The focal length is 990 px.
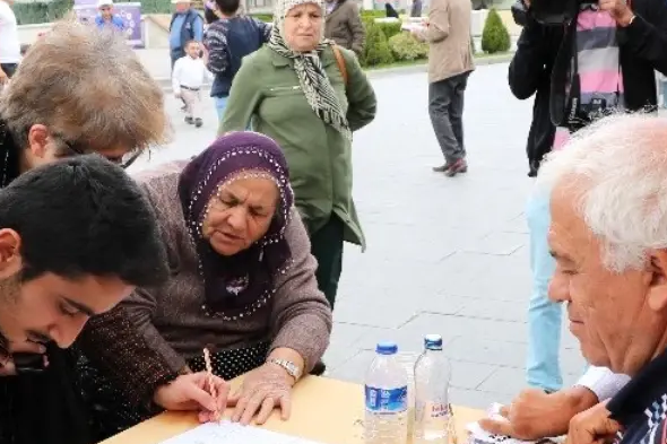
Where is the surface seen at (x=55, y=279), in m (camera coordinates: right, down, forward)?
(-0.39, 0.08, 1.36)

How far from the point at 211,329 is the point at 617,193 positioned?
4.64ft

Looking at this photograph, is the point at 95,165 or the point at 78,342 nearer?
the point at 95,165

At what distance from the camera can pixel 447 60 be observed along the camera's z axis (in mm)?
8591

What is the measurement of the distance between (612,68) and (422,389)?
81.2 inches

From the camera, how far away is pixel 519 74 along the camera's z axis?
390 cm

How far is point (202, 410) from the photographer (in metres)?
2.18

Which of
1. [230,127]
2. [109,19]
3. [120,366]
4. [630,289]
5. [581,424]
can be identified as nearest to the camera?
[630,289]

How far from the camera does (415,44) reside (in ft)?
77.5

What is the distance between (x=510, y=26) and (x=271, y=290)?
30.1 m

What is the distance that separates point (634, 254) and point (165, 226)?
1429mm

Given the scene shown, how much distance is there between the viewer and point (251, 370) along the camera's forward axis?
8.26ft

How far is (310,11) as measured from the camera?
4.57 metres

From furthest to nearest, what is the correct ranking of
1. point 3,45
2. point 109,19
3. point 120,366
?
point 109,19, point 3,45, point 120,366

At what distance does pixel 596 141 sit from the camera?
140 cm

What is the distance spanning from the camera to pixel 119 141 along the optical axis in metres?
2.18

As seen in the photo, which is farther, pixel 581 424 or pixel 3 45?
pixel 3 45

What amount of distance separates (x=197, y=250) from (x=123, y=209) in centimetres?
113

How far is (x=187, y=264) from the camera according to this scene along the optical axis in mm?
2494

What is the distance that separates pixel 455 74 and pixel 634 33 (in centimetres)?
492

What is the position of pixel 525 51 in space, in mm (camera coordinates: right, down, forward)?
(721, -642, 3831)

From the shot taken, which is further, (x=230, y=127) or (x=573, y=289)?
(x=230, y=127)

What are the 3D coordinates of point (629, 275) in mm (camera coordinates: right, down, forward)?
(393, 72, 1338)
